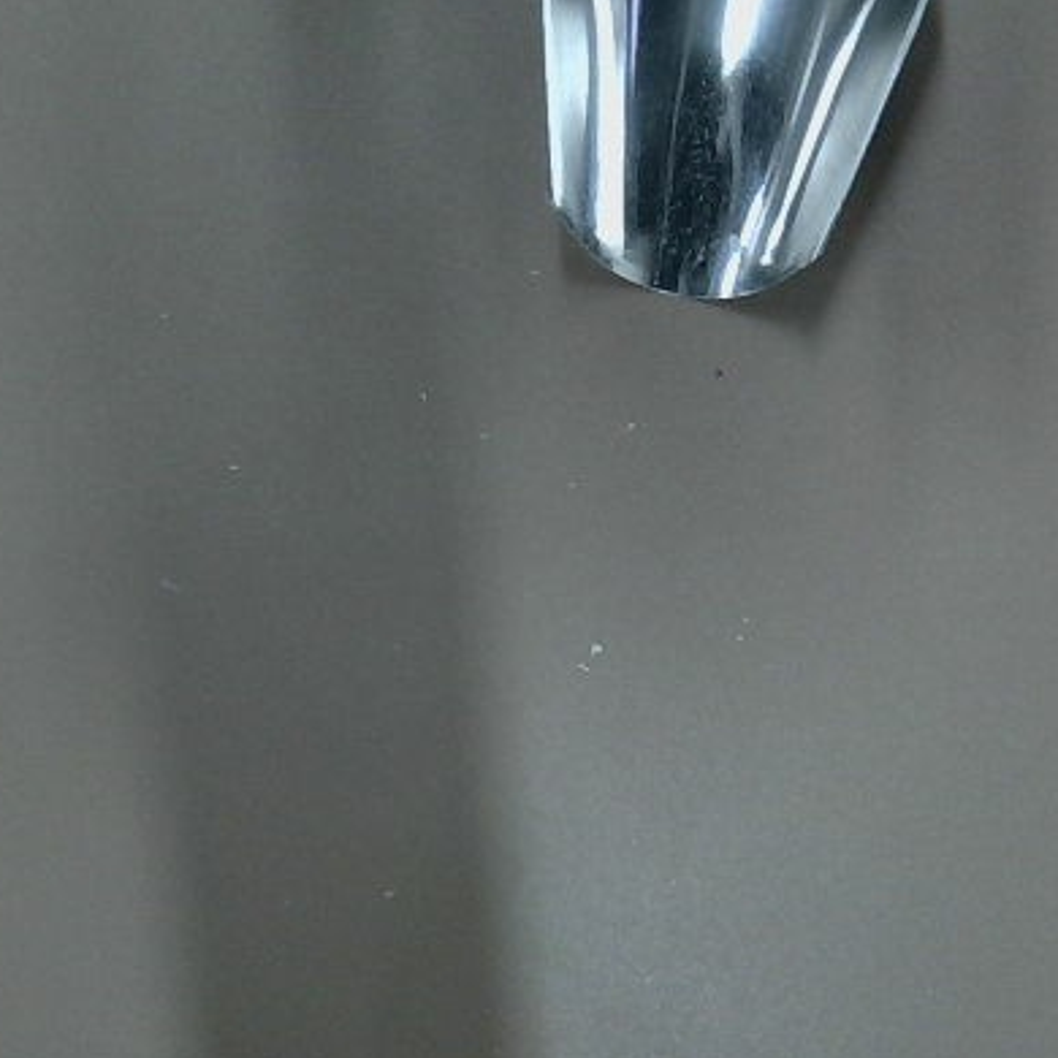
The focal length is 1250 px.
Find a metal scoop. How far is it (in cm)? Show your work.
Location: (728, 39)
Opposite edges: (549, 100), (885, 100)
Size in pixels = 885 - 549 = 336 px
Real size: about 8.2 cm
Distance = focal length * real size / size in pixels = 1250 * 8.2 / 336 = 30.5 cm
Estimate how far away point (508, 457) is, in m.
0.334
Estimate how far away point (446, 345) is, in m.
0.332
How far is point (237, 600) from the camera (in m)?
0.337
